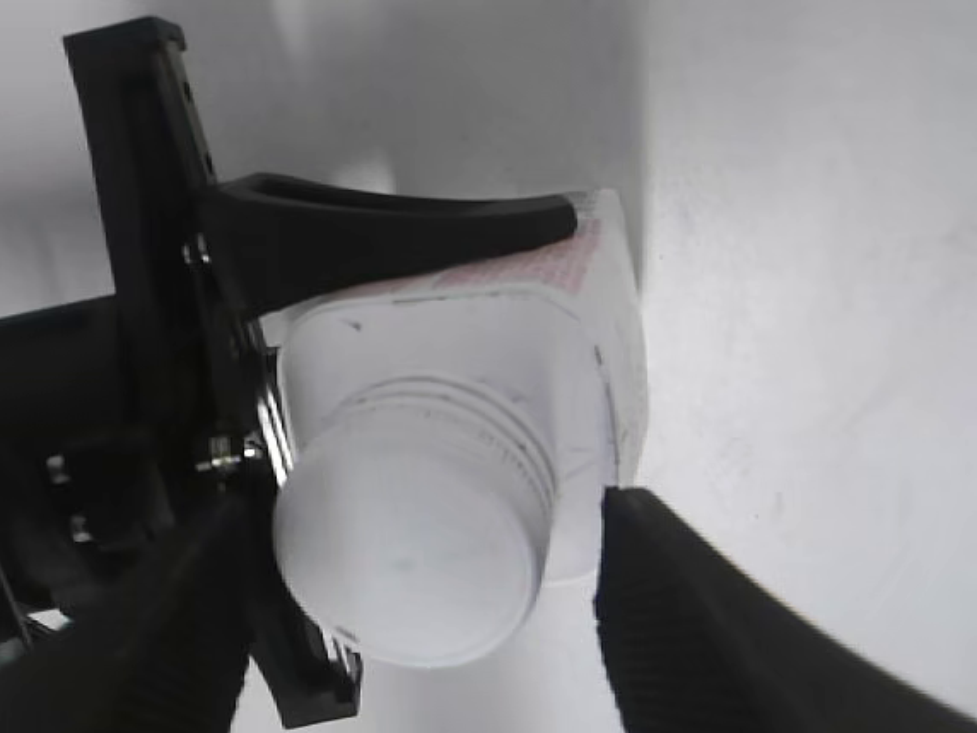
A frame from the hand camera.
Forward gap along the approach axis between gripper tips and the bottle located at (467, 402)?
0.017 m.
